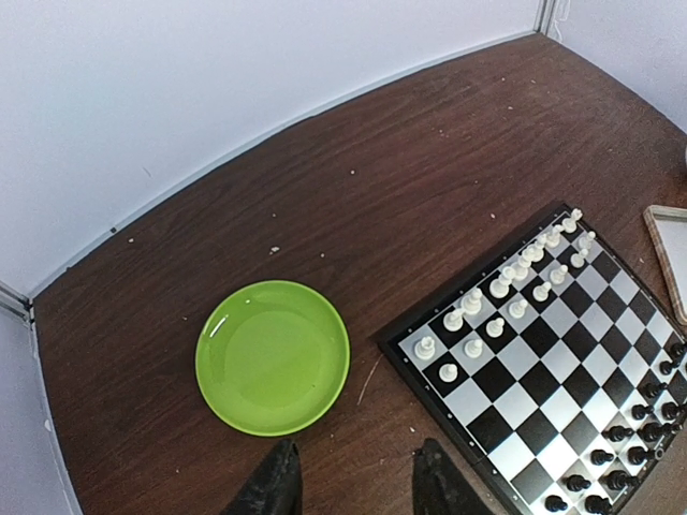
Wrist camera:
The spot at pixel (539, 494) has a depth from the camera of 24.1 centimeters.
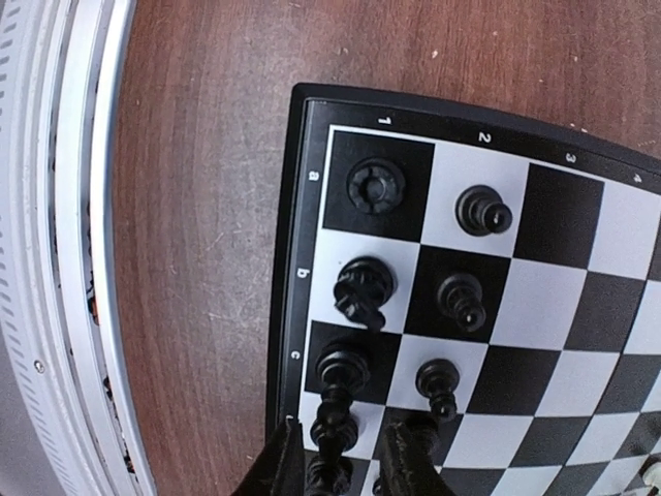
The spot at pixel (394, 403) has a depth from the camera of 12.1 centimeters.
